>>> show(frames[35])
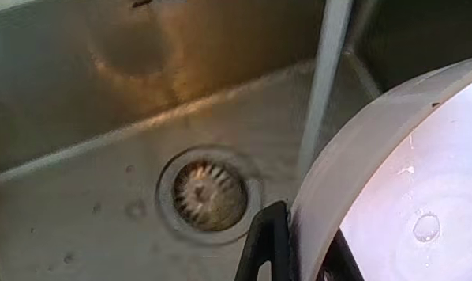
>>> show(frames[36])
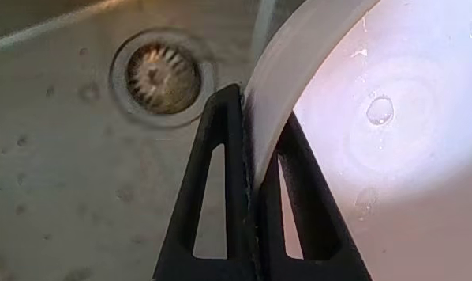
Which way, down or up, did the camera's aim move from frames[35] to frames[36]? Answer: Down.
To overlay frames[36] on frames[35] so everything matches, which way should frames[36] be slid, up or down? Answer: Down.
